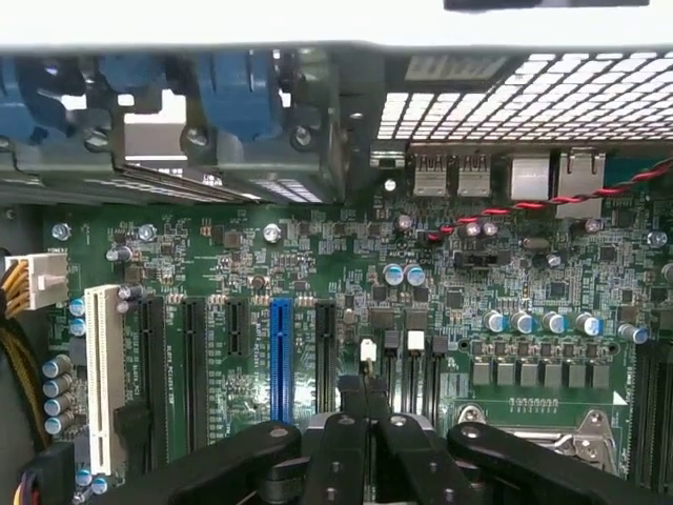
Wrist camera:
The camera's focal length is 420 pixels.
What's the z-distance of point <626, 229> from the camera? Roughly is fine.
18 cm
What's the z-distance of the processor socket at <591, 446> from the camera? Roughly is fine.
19 cm
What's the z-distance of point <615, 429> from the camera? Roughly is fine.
19 cm
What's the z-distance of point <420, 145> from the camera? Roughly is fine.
15 cm
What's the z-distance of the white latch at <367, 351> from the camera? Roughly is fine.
17 cm
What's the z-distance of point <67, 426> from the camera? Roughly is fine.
20 cm
